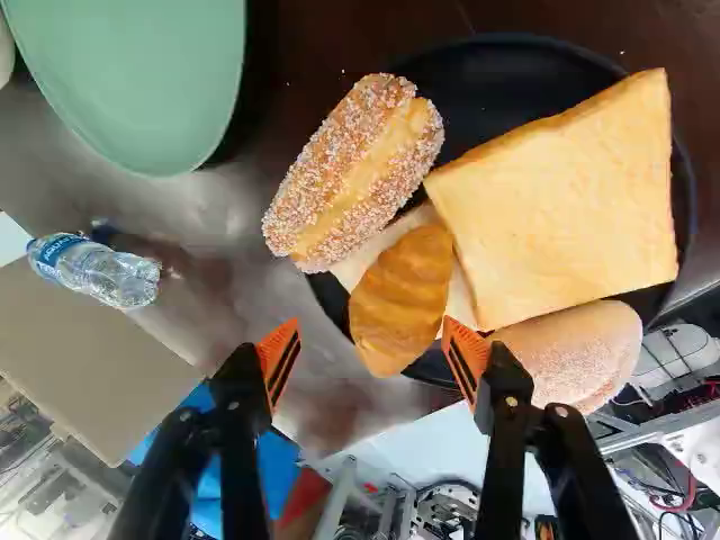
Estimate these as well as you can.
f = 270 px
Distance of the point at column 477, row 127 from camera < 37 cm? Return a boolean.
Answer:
True
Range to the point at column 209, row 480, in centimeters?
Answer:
150.0 cm.
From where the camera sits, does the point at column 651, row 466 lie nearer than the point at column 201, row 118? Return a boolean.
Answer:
False
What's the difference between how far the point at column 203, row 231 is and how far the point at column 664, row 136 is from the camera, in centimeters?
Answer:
15.9 cm.
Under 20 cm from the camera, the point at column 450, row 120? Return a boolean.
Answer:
True
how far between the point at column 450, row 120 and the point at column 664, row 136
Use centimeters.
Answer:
10.0 cm.
